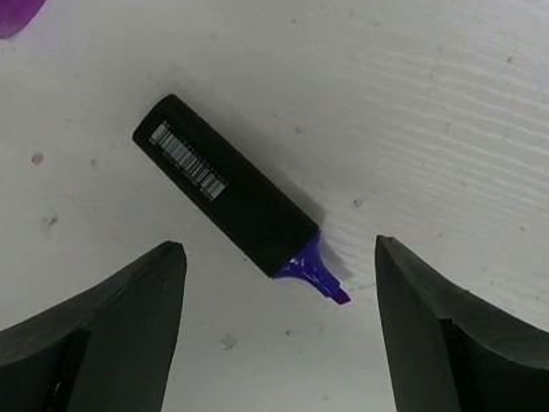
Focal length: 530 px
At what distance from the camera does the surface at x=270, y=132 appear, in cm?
It's 19.5 cm away.
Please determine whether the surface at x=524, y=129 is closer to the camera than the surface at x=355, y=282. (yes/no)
yes
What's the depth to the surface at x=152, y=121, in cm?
Close to 19.0 cm.
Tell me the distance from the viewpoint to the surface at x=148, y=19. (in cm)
Around 18.9 cm.
